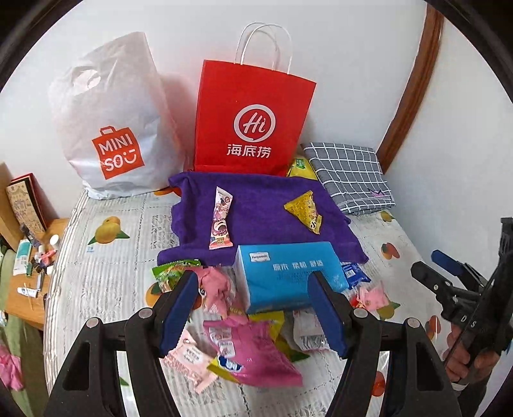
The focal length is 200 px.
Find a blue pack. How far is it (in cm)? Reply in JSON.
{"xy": [271, 274], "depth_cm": 24.5}
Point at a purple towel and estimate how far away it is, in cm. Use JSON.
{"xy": [257, 219], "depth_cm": 39.2}
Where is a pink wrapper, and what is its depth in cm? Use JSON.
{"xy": [220, 239], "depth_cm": 32.0}
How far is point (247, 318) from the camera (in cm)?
22.9
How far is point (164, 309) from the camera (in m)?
0.075
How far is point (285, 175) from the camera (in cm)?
48.6
